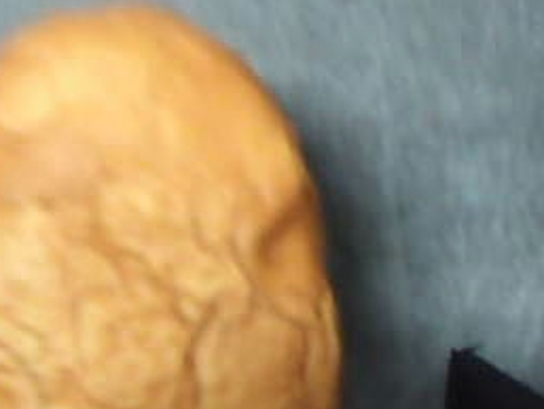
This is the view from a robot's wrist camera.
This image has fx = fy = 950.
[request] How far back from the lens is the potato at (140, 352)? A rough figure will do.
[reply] around 11 centimeters
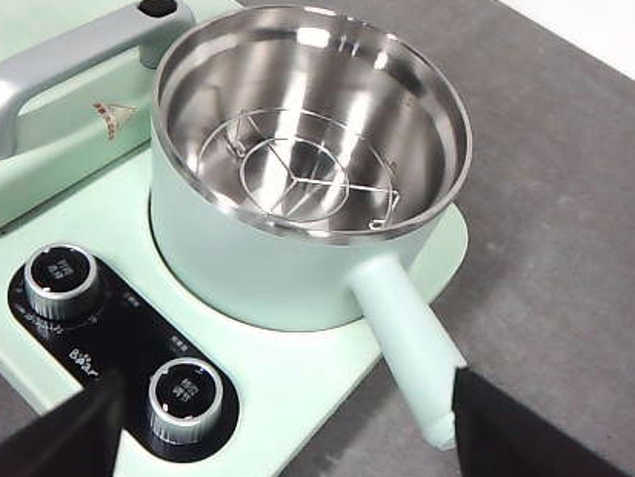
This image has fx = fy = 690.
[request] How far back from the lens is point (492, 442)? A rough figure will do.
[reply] around 10 centimeters
